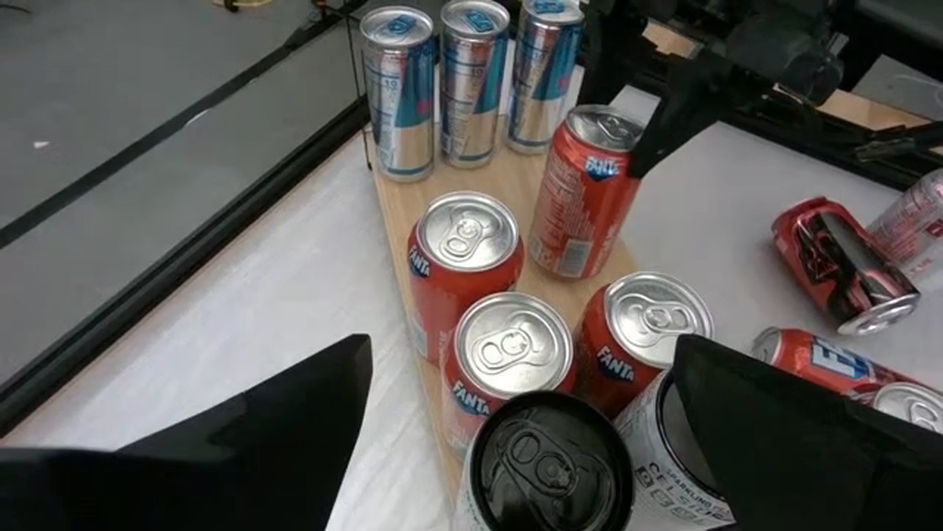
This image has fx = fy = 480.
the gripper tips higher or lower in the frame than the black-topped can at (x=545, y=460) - Higher.
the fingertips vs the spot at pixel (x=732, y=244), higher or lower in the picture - Lower.
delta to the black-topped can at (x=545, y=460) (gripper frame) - 1.3 cm to the right, 5.7 cm down and 3.0 cm forward.
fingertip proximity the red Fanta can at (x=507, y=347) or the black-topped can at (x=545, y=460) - The black-topped can.
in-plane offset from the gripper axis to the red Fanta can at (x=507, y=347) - 0.4 cm to the right and 5.1 cm down.
